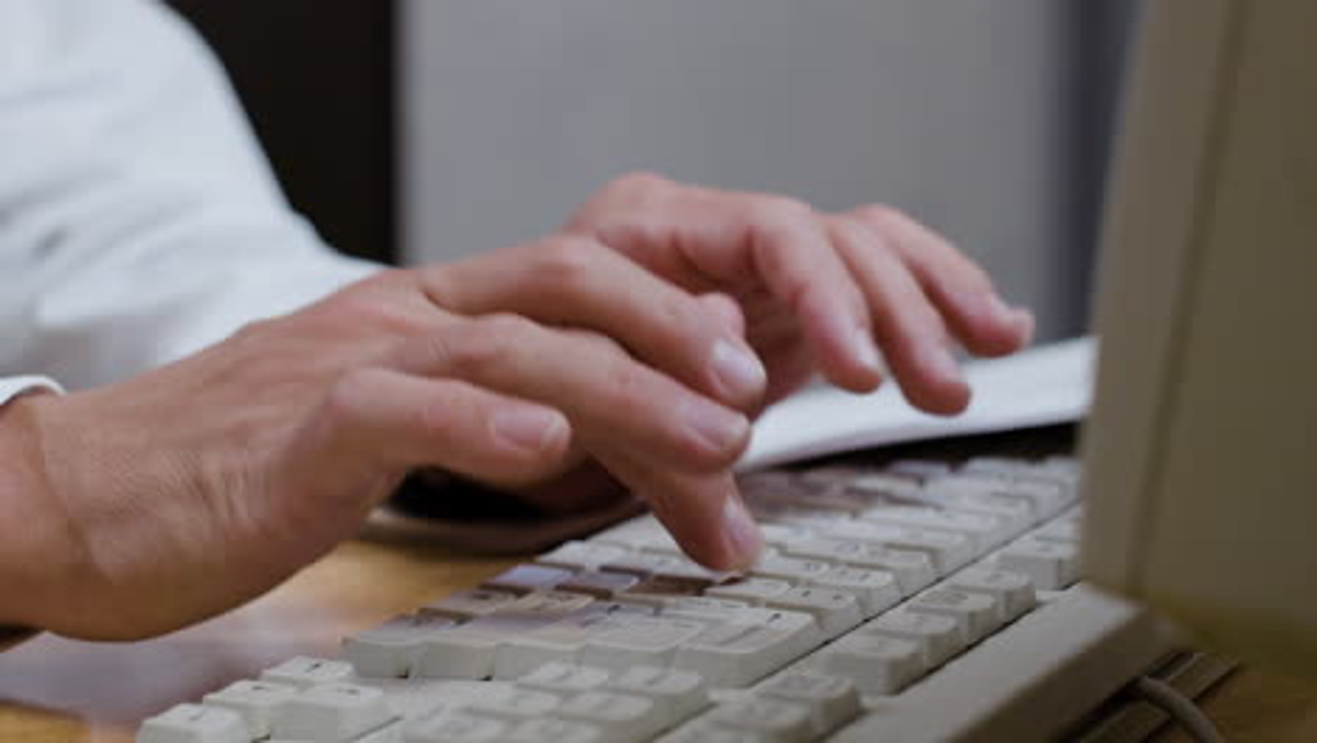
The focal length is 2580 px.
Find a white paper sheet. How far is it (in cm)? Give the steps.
Position in the image: (896, 420)
Edge pixels: (752, 443), (1090, 375)
Apparent size = sqrt((1090 - 752)^2 + (443 - 375)^2) = 345 px
True size ≈ 10.5 cm
Depth = focal length * true size / apparent size = 2580 * 10.5 / 345 = 78.5 cm
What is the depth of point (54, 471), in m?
0.624
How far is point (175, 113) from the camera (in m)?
1.011
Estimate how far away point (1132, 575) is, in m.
0.438
